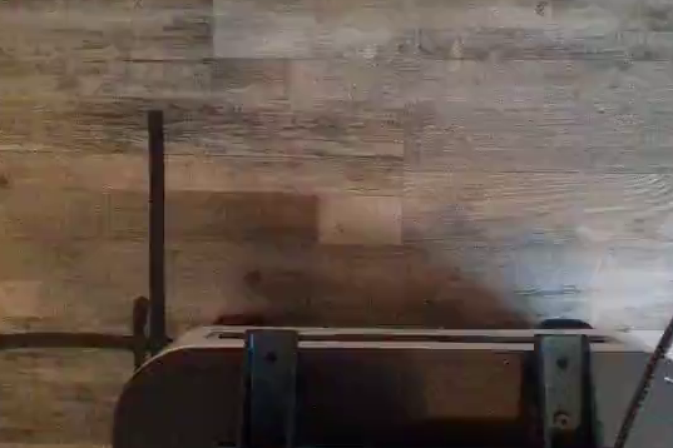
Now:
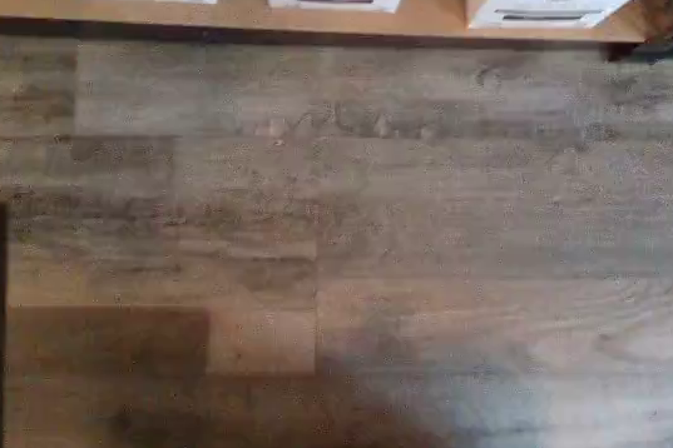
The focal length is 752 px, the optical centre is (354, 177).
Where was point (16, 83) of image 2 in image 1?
[168, 16]
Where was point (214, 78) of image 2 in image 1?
[321, 11]
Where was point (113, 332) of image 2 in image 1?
[245, 211]
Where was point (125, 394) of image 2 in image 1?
[256, 258]
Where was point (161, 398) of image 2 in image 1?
[282, 262]
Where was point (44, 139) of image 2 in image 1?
[190, 61]
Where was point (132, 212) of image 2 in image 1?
[258, 118]
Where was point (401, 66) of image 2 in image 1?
[473, 0]
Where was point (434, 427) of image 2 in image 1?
[495, 289]
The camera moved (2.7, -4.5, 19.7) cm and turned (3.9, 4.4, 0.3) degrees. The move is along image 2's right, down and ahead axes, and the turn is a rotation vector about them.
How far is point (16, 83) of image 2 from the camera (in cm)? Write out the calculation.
In image 1: (168, 16)
Lens distortion: small
With the camera's turn undone = (168, 16) rotated by (-3.9, -4.4, -0.3) degrees = (107, 67)
Parallax in x = 107 - 16 = 91 px
Pixels from centre = 107 - 354 = -247 px
Depth = (focal length * move right - pixels from centre * move ahead) / parallax = (752 * 2.7 - (-247) * 19.7) / 91 = (2030.4 - (-4865.9)) / 91 = 6896.3 / 91 = 75.8 cm
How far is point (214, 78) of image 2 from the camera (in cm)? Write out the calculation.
In image 1: (321, 11)
Lens distortion: small
With the camera's turn undone = (321, 11) rotated by (-3.9, -4.4, -0.3) degrees = (263, 63)
Parallax in x = 263 - 214 = 49 px
Pixels from centre = 263 - 354 = -91 px
Depth = (focal length * move right - pixels from centre * move ahead) / parallax = (752 * 2.7 - (-91) * 19.7) / 49 = (2030.4 - (-1792.7)) / 49 = 3823.1 / 49 = 78.0 cm
